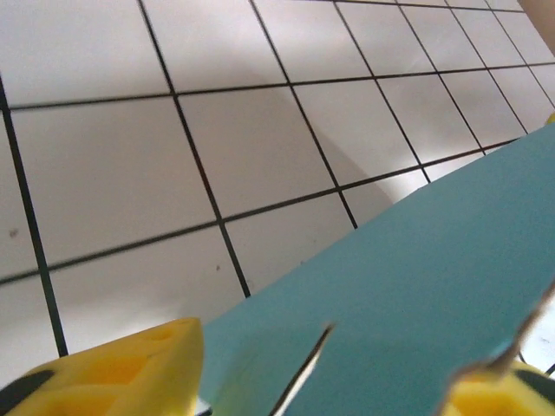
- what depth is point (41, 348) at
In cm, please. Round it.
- Around 17 cm.
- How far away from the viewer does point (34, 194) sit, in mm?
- Approximately 188 mm.
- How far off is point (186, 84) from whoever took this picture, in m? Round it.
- Approximately 0.25 m.
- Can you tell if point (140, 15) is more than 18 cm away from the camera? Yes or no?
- Yes.
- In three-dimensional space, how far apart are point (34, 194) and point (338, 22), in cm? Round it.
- Roughly 31 cm.
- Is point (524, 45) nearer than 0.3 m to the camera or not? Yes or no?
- No.
